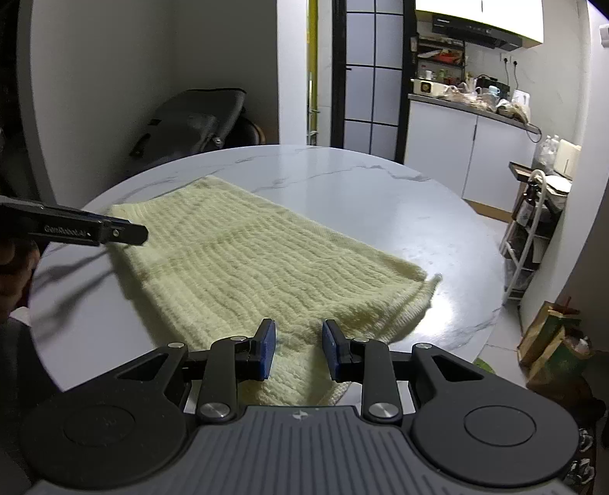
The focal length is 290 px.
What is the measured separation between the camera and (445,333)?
6.76 inches

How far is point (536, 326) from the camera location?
2.680 feet

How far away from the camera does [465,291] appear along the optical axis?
0.676 ft

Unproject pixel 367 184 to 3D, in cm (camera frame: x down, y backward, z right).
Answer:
(-8.9, -39.1, 8.9)

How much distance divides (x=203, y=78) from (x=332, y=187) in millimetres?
866

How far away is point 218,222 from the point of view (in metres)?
0.28

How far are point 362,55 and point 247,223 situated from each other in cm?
249.5

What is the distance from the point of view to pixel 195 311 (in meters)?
0.17

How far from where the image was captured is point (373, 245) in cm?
25.9

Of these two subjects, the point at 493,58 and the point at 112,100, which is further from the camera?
the point at 493,58

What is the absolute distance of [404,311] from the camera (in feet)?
0.54

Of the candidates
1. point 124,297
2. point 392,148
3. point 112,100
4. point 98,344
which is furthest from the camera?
point 392,148

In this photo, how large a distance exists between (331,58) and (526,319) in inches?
95.37

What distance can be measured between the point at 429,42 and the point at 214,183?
7.647 ft

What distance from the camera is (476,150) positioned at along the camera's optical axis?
1659mm

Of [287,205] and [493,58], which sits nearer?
[287,205]

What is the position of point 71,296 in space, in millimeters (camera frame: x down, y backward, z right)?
(42, -192, -209)

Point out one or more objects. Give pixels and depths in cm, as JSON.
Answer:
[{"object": "towel", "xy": [257, 267], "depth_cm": 22.1}]
